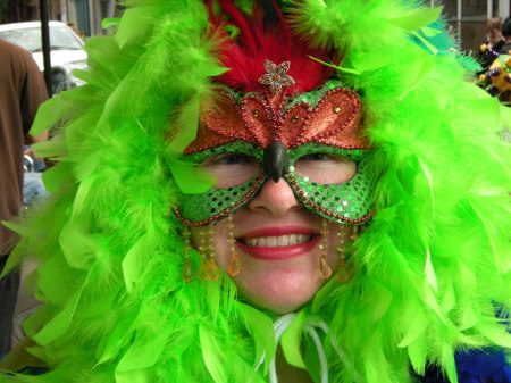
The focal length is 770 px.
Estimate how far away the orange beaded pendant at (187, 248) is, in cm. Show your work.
Endpoints: (187, 226), (187, 282)
Actual size: about 4.1 cm
Size in pixels = 282 - 226 = 56 px
Depth = focal length * actual size / size in pixels = 770 * 4.1 / 56 = 56.4 cm
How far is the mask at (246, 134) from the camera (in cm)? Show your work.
Endpoints: (186, 151), (369, 151)
Actual size: about 13.1 cm
Size in pixels = 369 - 186 = 183 px
Depth = focal length * actual size / size in pixels = 770 * 13.1 / 183 = 55.1 cm
